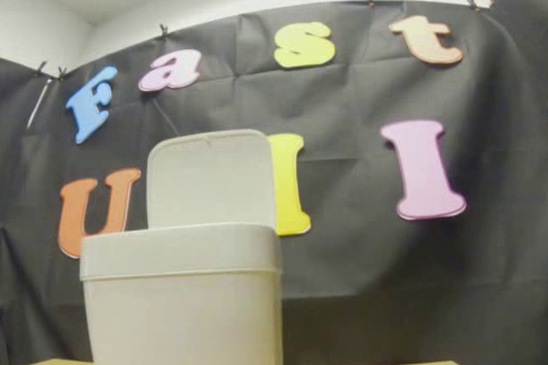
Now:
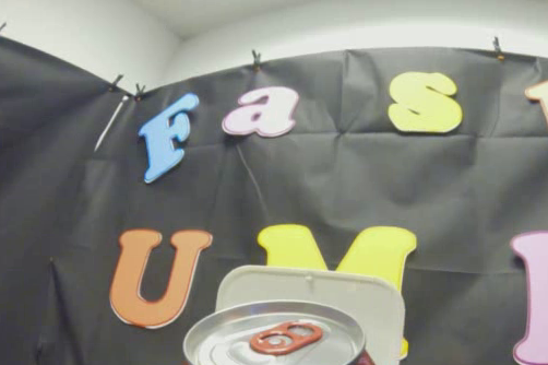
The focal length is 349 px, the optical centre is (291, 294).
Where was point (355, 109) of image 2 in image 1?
[247, 57]
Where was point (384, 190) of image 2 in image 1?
[275, 111]
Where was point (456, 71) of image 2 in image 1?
[332, 19]
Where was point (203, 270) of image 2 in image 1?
[136, 198]
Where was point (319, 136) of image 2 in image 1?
[219, 80]
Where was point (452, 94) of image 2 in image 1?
[327, 36]
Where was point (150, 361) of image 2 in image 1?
hidden
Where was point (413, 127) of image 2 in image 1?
[295, 63]
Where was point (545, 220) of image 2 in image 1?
[409, 114]
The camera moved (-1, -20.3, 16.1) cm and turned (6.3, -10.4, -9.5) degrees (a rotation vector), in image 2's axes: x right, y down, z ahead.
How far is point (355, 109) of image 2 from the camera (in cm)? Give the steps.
In image 1: (247, 57)
Lens distortion: too large to triangulate
Estimated depth ~ 79.1 cm
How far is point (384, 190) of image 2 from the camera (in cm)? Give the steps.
In image 1: (275, 111)
Lens distortion: too large to triangulate
Estimated depth ~ 72.4 cm
